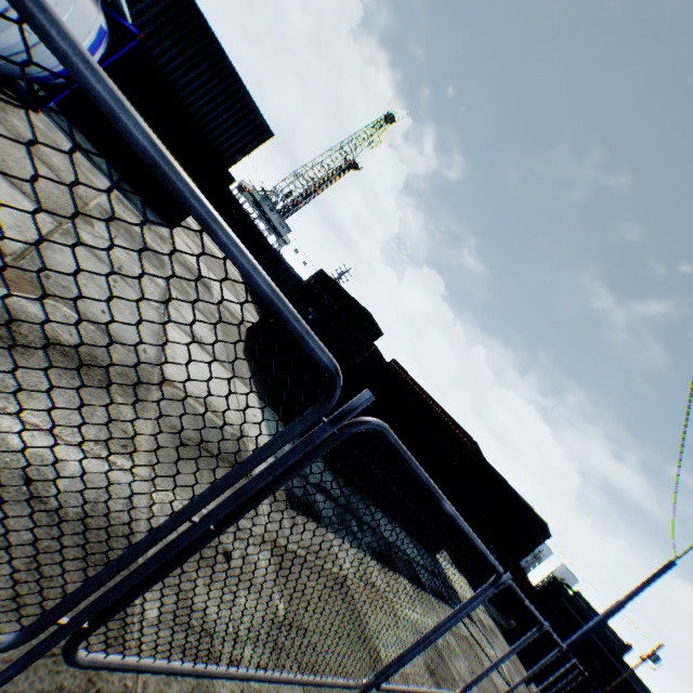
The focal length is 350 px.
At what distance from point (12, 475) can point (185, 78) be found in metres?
17.6

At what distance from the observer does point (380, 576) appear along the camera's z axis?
7.32 m

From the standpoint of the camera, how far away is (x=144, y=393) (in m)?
4.25

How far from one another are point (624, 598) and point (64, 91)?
976 inches

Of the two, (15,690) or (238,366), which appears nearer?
(15,690)

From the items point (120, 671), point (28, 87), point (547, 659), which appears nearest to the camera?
point (28, 87)

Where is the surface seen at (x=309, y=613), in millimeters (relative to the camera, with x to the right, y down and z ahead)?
(-451, 3223, 4184)

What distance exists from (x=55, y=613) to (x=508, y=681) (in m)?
14.9

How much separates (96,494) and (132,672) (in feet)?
4.05

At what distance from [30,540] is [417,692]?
18.1 ft

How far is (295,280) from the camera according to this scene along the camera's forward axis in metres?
20.2

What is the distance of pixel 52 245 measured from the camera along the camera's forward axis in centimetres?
470

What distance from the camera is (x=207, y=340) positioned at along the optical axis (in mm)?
7766

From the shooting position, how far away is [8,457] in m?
2.35

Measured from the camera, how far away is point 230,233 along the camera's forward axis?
1.10 metres

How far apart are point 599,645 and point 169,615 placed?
214ft

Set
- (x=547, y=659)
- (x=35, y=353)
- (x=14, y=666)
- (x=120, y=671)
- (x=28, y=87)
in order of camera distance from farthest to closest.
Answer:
(x=547, y=659)
(x=35, y=353)
(x=120, y=671)
(x=14, y=666)
(x=28, y=87)

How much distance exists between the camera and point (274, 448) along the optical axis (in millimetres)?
1602

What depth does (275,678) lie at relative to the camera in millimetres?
2836

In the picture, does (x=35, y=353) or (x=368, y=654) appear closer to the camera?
(x=35, y=353)

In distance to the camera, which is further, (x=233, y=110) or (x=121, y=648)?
(x=233, y=110)

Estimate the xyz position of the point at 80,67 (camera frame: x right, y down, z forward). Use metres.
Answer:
(-0.61, -0.64, 0.80)

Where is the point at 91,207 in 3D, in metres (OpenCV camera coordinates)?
(-5.15, -2.81, 7.00)
